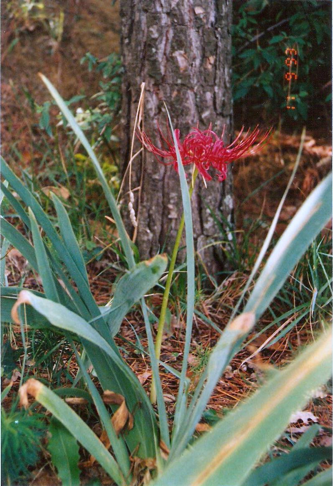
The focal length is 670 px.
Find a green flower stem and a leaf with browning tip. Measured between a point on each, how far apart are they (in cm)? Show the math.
Green flower stem: pixel (168, 287), depth ≈ 96.7 cm
Leaf with browning tip: pixel (133, 288), depth ≈ 90.7 cm
Gap in the image plane ≈ 4.7 cm
Depth gap = 96.7 − 90.7 = 6.0 cm
Straight-line distance = √(gap in the image plane² + depth gap²) = √(4.7² + 6.0²) = 7.6 cm
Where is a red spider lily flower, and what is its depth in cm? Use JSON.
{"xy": [205, 149], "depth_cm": 94.6}
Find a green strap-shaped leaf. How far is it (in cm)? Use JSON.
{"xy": [130, 264], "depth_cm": 92.0}
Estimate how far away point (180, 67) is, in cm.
136.6
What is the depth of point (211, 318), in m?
1.402
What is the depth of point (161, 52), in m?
1.357
